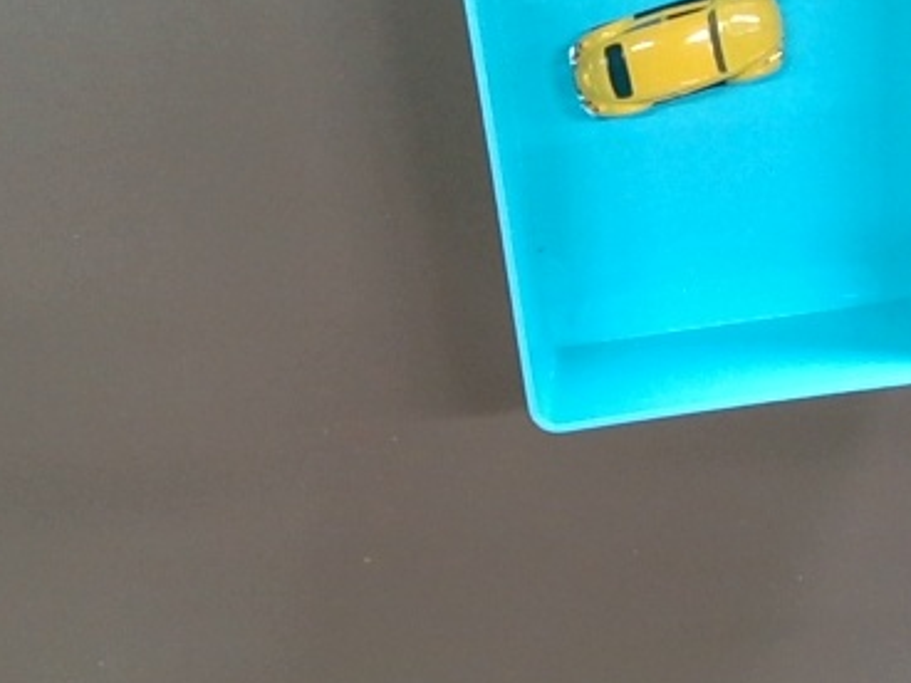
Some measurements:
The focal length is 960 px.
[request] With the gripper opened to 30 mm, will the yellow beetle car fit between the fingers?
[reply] No
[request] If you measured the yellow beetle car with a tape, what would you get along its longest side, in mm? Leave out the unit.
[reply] 106
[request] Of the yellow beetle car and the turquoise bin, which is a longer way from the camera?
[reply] turquoise bin
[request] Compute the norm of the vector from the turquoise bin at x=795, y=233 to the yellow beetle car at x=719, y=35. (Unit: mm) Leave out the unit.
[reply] 124
